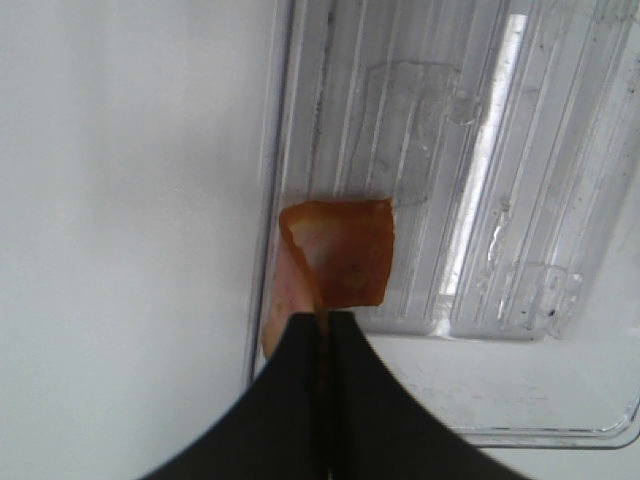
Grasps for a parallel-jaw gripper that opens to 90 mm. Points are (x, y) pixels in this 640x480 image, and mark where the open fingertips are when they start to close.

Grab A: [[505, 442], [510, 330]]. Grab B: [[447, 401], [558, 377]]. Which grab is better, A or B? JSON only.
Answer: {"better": "A", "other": "too_narrow"}

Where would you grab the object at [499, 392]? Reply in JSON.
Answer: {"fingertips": [[469, 443], [548, 331]]}

